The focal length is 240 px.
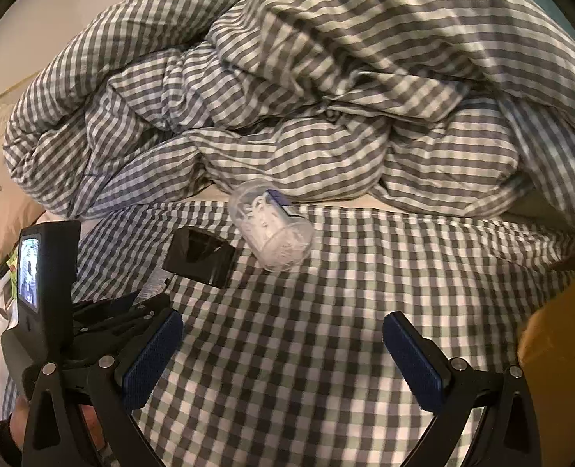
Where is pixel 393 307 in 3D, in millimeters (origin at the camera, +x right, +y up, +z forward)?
(94, -64, 191)

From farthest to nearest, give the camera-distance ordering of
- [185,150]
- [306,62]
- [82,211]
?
[82,211]
[185,150]
[306,62]

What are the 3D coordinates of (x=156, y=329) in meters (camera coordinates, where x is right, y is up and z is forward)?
(-0.055, -0.040, 0.085)

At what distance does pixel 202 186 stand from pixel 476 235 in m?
0.40

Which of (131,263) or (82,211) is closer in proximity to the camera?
(131,263)

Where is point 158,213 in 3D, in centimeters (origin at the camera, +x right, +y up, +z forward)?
(-19.5, 3.2, 32.8)

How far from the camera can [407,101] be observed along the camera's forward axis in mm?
189

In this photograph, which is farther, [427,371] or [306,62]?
[306,62]

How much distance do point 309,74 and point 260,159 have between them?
0.409 feet

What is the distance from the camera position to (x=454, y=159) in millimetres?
216

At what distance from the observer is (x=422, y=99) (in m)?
0.19

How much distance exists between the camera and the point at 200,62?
25.4cm

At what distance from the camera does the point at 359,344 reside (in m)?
0.17

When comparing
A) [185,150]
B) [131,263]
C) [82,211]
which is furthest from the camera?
[82,211]

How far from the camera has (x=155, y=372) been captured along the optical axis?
73 millimetres

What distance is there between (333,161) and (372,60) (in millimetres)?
125

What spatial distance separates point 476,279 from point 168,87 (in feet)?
1.49

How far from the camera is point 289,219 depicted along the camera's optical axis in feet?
0.70

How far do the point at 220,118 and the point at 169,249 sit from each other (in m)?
0.18

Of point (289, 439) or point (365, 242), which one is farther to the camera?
point (365, 242)

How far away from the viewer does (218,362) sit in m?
0.17

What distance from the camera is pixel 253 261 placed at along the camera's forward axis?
0.25 m

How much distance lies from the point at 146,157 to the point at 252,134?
0.17 meters
